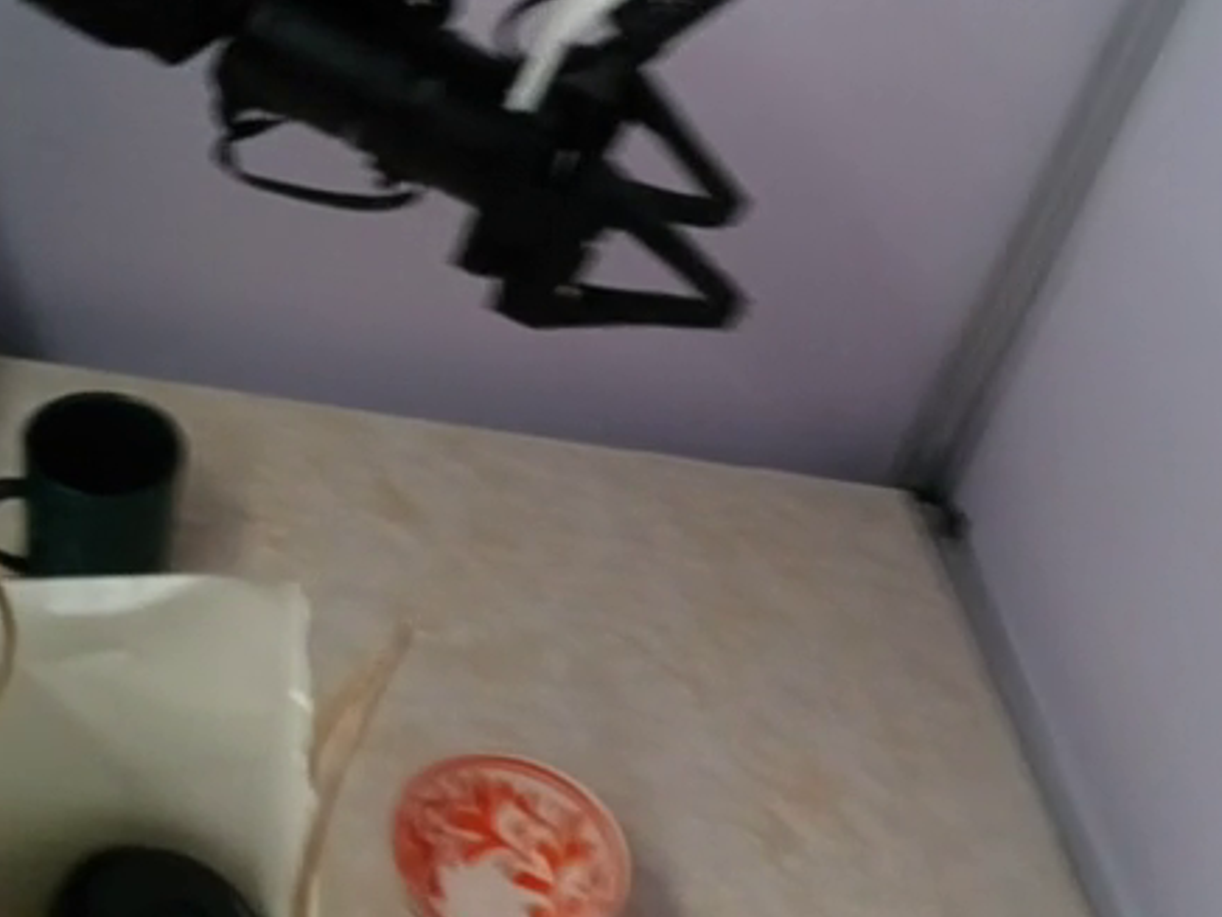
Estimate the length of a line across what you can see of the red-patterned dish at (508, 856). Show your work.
Actual size ≈ 11.2 cm
Edges: (396, 856), (629, 856)
Apparent size = 629 − 396 = 233 px
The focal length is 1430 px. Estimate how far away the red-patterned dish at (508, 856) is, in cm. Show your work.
Distance from the camera = focal length × actual size / apparent size = 1430 × 11.2 / 233 = 68.7 cm
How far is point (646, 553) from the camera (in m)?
0.945
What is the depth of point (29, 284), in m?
0.915
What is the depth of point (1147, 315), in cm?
91.4
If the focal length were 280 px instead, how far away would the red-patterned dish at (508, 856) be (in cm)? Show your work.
Distance from the camera = focal length × actual size / apparent size = 280 × 11.2 / 233 = 13.5 cm
